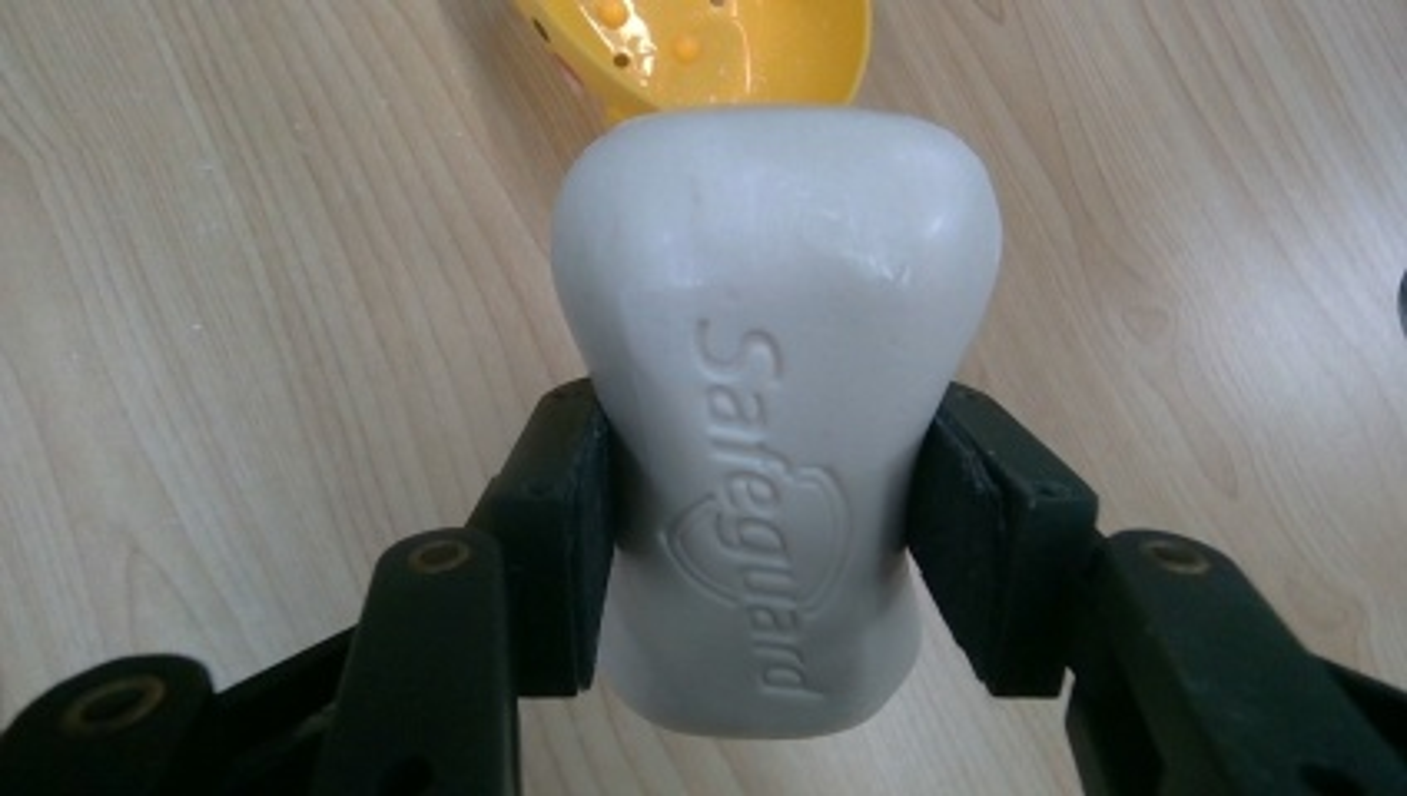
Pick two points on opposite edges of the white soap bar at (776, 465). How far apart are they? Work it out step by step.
Physical size ≈ 7.9 cm
Edges: (776, 111), (776, 734)
Size in pixels = 734 - 111 = 623 px
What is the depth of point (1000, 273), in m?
0.215
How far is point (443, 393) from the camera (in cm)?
19.2
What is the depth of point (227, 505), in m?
0.182
